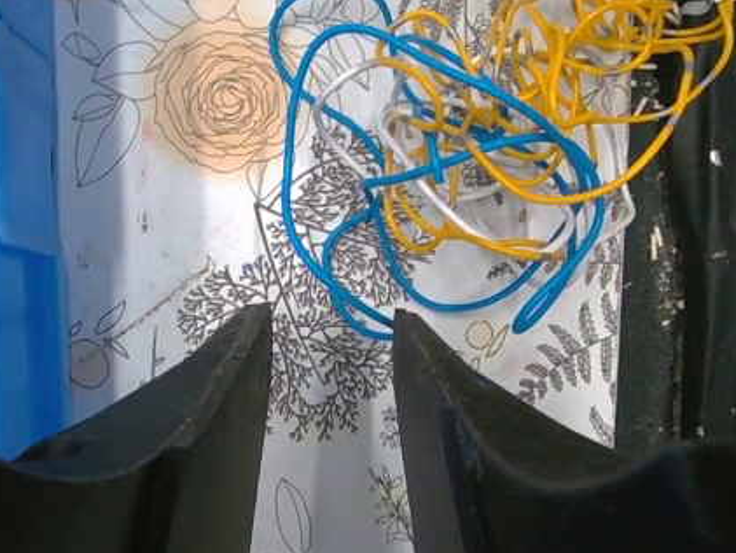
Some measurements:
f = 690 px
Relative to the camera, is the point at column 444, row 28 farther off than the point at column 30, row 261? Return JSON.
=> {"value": true}
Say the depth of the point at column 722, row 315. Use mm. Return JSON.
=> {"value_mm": 196}
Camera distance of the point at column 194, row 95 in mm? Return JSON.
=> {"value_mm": 174}
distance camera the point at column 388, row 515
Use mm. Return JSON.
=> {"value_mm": 182}
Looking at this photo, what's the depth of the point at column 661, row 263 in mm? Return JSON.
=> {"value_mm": 195}
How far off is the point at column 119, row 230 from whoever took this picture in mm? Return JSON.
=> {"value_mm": 173}
